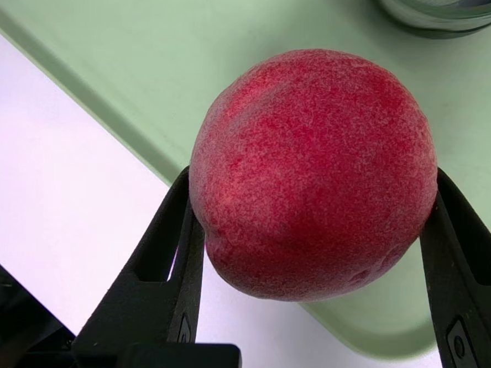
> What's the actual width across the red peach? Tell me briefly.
The red peach is approximately 65 mm in width.
